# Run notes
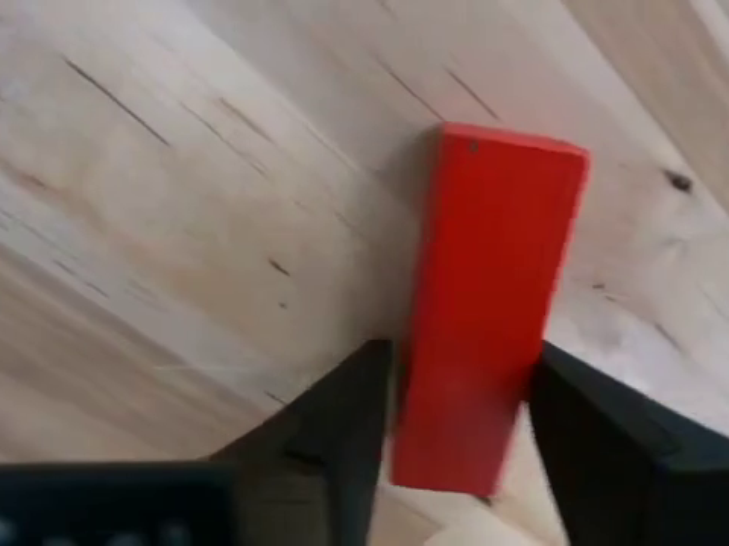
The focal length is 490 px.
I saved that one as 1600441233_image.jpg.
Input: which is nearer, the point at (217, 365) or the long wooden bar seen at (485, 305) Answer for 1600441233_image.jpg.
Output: Checking the point at (217, 365) against the long wooden bar seen at (485, 305), the one with less depth is the long wooden bar seen at (485, 305).
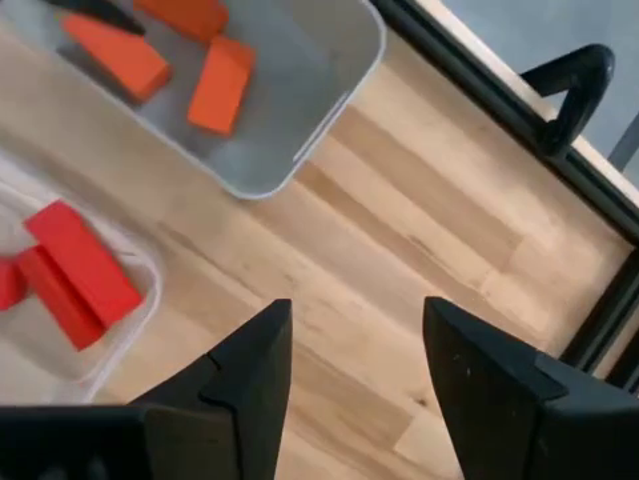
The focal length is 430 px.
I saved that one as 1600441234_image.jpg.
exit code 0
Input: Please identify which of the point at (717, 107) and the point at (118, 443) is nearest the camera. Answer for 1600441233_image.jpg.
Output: Comparing the point at (717, 107) and the point at (118, 443), the smaller distance from the camera belongs to the point at (717, 107).
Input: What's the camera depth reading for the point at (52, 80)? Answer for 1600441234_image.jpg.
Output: Seen from the camera, the point at (52, 80) lies at a depth of 29.9cm.
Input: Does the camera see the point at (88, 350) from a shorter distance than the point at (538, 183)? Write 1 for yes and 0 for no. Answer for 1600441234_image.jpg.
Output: 1
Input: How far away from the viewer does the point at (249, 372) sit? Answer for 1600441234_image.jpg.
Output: The point at (249, 372) lies at roughly 6.8cm from the camera.
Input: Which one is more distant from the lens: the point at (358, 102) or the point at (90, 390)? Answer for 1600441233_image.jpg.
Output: In terms of distance to the camera, between the point at (358, 102) and the point at (90, 390) the larger belongs to the point at (90, 390).
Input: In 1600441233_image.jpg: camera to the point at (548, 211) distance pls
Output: The depth of the point at (548, 211) is 7.6cm.
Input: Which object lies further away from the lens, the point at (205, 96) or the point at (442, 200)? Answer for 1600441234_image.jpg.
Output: Of the two, the point at (205, 96) and the point at (442, 200), the farther is the point at (442, 200).
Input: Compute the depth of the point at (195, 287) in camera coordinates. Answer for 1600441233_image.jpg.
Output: The distance between the lens and the point at (195, 287) is 9.7cm.
